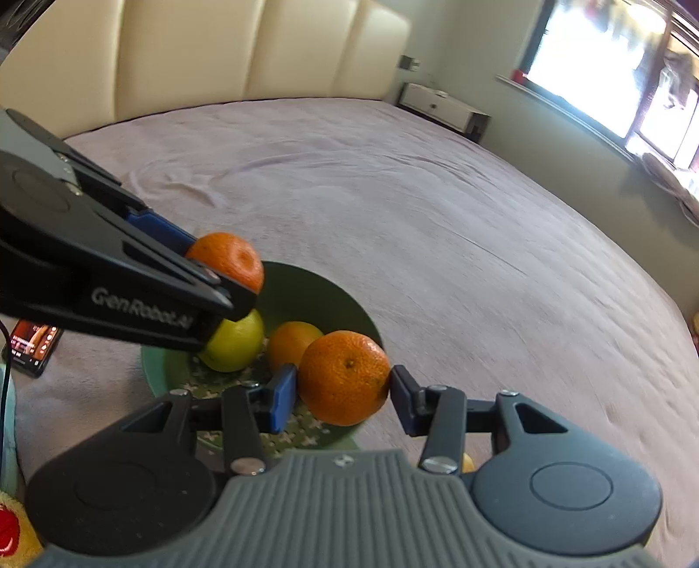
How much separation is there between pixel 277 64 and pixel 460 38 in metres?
1.577

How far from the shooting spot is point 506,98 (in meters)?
1.688

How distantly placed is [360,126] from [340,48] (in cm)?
44.3

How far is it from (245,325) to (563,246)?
89.8 cm

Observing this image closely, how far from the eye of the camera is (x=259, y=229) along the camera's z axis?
0.468 metres

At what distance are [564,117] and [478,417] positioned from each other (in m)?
2.273

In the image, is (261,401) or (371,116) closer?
(261,401)

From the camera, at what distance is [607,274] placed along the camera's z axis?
772 mm

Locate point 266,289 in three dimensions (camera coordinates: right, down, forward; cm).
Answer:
(-7.9, -0.6, 31.9)

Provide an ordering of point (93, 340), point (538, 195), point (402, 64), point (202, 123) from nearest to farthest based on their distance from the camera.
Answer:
point (93, 340), point (202, 123), point (538, 195), point (402, 64)

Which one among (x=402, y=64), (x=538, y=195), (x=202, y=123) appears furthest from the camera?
(x=402, y=64)

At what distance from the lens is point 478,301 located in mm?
487

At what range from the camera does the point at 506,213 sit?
81.5cm

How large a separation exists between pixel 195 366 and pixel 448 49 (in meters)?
2.460

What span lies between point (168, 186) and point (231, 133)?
1.061 ft

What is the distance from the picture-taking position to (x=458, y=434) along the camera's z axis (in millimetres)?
70

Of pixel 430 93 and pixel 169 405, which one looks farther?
pixel 430 93

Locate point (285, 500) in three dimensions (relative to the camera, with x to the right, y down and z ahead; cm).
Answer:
(-1.0, 3.5, 4.8)

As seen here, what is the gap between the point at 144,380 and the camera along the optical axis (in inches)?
10.32

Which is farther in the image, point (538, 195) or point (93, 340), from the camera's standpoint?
point (538, 195)

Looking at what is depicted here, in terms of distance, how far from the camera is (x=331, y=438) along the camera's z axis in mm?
251

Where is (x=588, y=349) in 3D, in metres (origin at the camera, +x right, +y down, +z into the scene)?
(0.444, 0.100, 0.476)

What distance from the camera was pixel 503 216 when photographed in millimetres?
789
